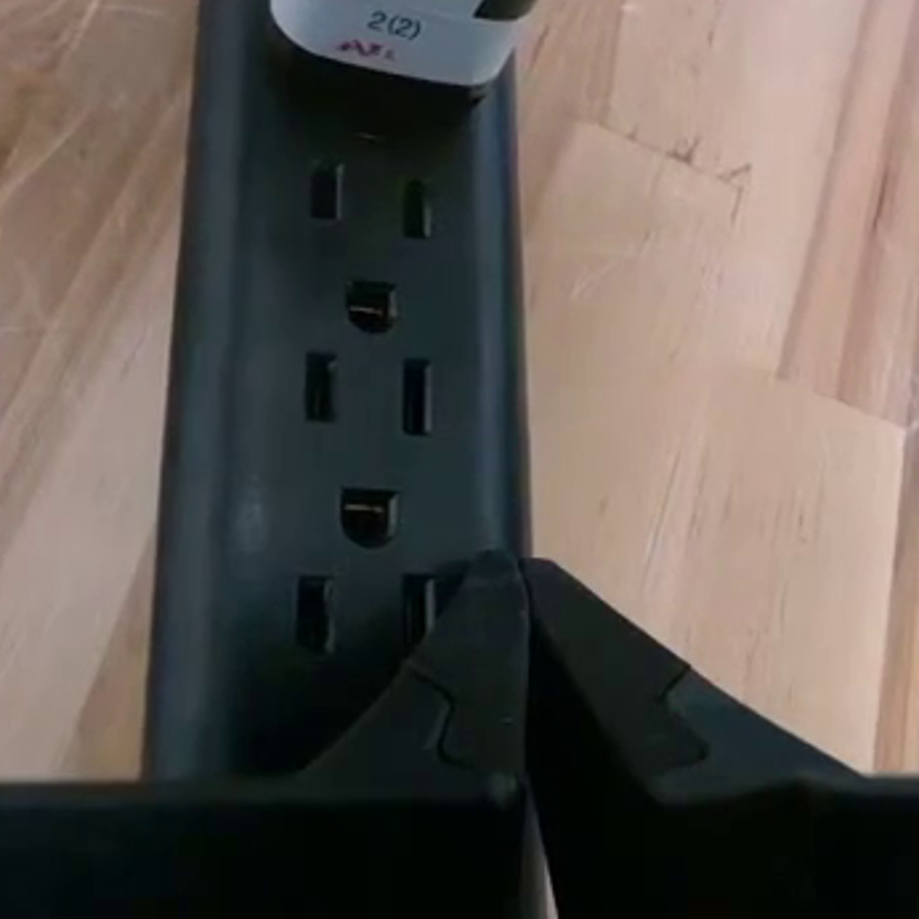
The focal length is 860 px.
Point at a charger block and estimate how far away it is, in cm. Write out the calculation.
Location: (381, 3)
Edge pixels: (277, 27), (524, 27)
Size in the image = 524 − 277 = 247 px
Real size ≈ 3.4 cm
Depth = focal length × real size / size in the image = 860 × 3.4 / 247 = 11.8 cm
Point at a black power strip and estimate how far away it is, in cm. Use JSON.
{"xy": [354, 362], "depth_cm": 11.7}
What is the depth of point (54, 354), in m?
0.136
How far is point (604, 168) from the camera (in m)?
0.172
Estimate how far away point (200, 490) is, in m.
0.109
